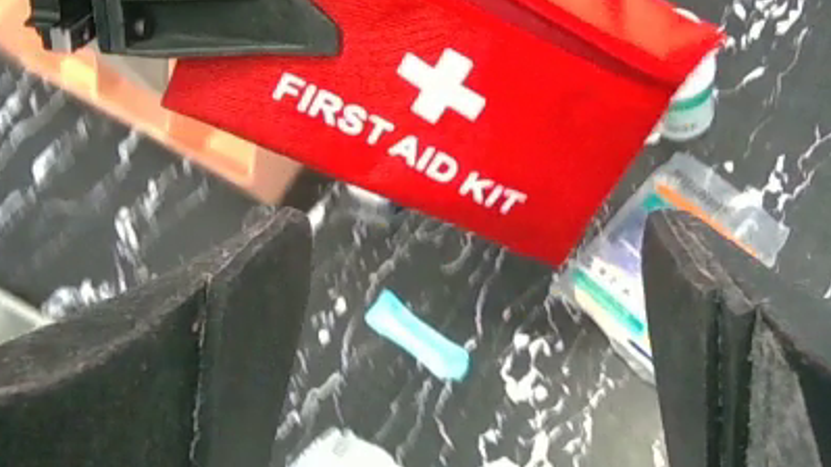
The lateral offset of the red first-aid pouch located at column 502, row 76 from the gripper fingertips is 0.4 cm right.
The along-axis distance from the fingertips to the red first-aid pouch located at column 502, row 76 works out to 14.2 cm.
